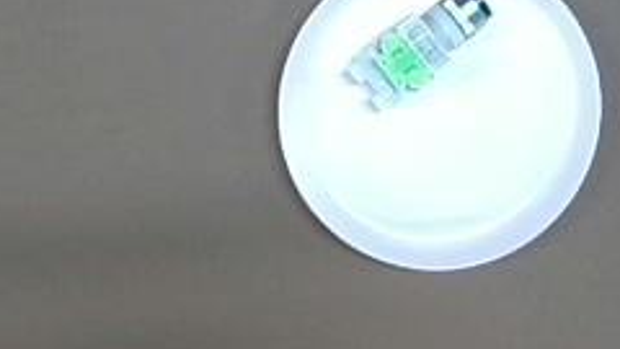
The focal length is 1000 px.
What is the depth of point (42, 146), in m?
0.598
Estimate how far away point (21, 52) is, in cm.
59.1
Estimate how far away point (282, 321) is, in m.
0.609
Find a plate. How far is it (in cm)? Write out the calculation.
Position in the image: (450, 179)
Edge pixels: (280, 109), (600, 109)
Apparent span = 600 - 280 = 320 px
Physical span ~ 18.4 cm
Distance from the camera = focal length * physical span / apparent span = 1000 * 18.4 / 320 = 57.5 cm
